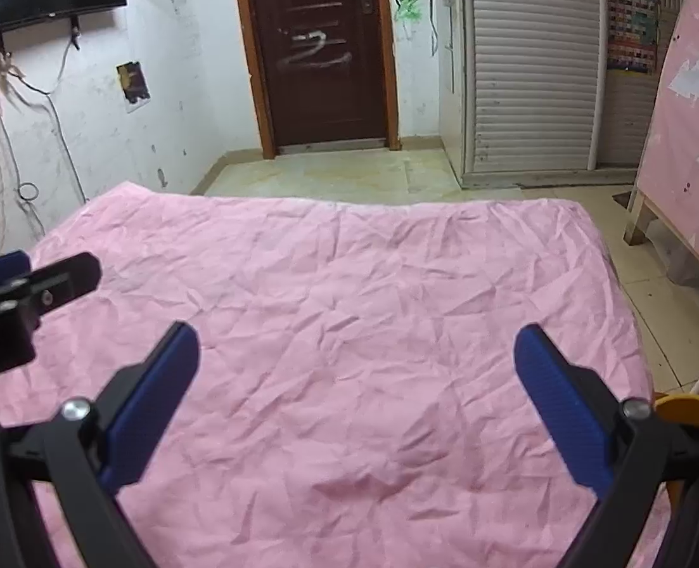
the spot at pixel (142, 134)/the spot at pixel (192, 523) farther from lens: spot at pixel (142, 134)
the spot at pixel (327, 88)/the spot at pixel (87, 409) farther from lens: spot at pixel (327, 88)
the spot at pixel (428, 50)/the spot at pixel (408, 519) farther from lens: spot at pixel (428, 50)
